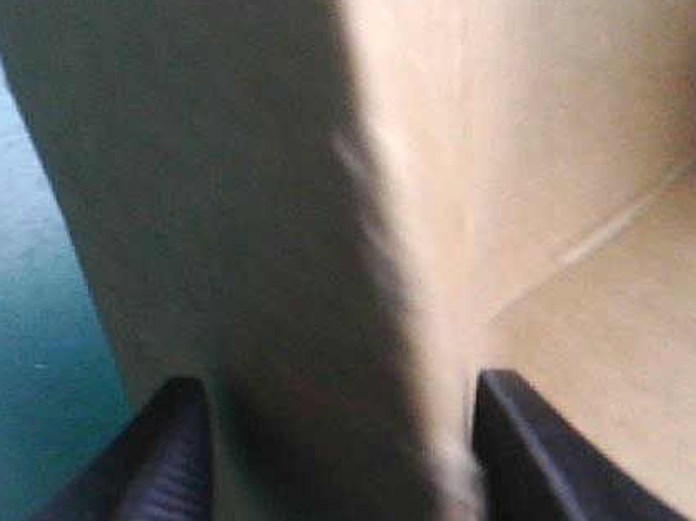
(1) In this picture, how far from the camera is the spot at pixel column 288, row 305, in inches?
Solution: 4.1 inches
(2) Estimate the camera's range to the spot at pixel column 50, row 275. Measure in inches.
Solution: 13.1 inches
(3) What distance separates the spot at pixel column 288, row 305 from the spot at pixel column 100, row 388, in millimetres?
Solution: 248 millimetres
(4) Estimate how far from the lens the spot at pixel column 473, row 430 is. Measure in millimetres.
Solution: 118 millimetres
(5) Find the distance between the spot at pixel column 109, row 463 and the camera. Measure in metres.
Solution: 0.091 metres
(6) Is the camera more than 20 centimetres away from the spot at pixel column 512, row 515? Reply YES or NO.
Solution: NO
